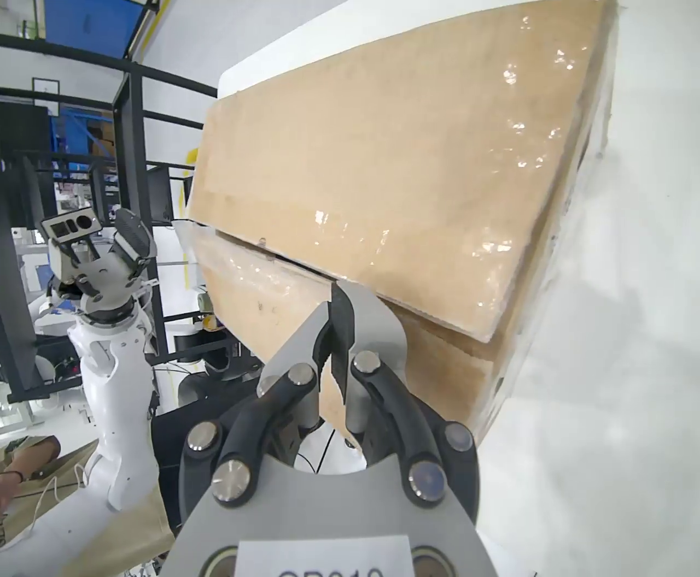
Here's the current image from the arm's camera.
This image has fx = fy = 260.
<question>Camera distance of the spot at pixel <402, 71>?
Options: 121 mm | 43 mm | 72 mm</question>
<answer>121 mm</answer>
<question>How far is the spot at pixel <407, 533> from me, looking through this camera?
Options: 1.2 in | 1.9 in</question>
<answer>1.9 in</answer>
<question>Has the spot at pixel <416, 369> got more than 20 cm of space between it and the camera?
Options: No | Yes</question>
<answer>No</answer>
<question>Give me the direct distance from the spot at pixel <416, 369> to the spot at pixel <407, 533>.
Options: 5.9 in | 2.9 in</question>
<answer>2.9 in</answer>
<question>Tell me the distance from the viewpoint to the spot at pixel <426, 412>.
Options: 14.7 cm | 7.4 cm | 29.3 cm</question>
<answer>7.4 cm</answer>
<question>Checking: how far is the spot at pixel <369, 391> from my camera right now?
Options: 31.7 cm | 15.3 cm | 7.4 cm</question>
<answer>7.4 cm</answer>
